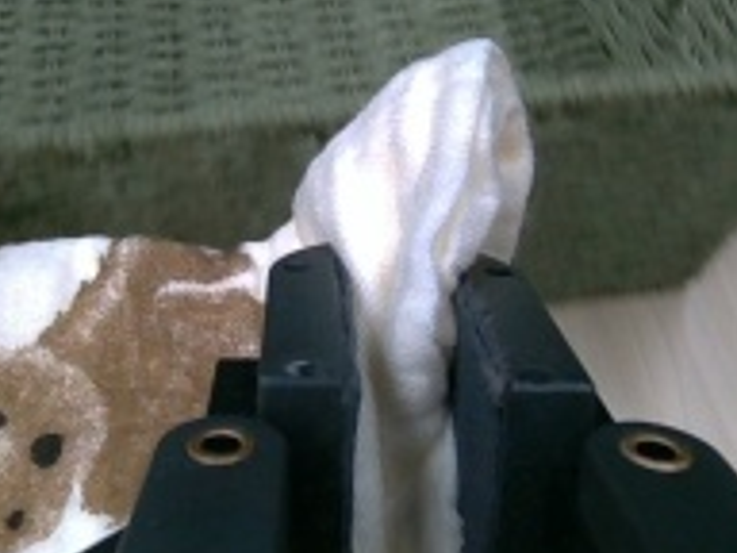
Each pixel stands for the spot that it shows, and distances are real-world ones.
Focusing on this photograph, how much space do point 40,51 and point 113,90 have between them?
42 mm

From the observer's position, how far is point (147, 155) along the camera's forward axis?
0.643ft

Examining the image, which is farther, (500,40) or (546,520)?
(500,40)

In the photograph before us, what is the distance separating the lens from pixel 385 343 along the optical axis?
91 mm

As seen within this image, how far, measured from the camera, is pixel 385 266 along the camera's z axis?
94 millimetres

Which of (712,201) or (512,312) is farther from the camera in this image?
(712,201)

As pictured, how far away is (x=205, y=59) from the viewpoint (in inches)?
14.15

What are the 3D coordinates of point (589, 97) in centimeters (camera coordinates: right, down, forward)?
(5.4, -4.4, 20.7)

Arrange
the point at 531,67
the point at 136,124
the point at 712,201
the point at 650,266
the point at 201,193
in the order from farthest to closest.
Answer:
the point at 531,67
the point at 650,266
the point at 712,201
the point at 201,193
the point at 136,124

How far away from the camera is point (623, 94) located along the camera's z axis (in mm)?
209

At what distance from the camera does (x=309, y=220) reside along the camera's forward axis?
0.340 ft

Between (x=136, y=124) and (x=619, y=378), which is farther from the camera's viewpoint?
(x=619, y=378)

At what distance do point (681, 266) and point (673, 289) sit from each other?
0.063ft

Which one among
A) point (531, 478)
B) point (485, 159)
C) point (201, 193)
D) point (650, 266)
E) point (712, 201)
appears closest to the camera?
point (531, 478)

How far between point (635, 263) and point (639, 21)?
0.10m

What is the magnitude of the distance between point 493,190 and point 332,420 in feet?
0.13

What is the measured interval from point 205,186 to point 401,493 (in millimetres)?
137

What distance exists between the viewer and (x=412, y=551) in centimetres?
8.8

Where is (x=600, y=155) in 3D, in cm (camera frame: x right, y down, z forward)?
(6.2, -3.3, 23.1)

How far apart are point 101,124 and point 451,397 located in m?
0.13

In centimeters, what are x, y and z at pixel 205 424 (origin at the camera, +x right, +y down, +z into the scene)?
(-1.4, 1.3, 7.1)

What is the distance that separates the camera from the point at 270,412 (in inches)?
2.85

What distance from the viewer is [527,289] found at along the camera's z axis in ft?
0.30
